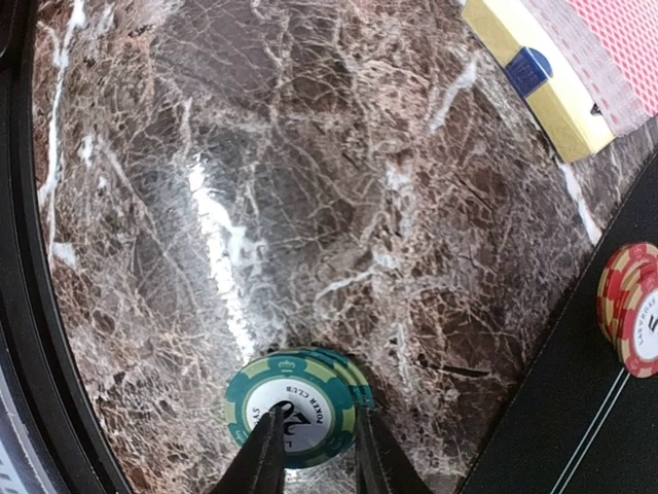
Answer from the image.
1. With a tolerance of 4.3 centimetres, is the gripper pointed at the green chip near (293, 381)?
yep
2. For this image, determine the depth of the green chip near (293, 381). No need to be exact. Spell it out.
nine centimetres
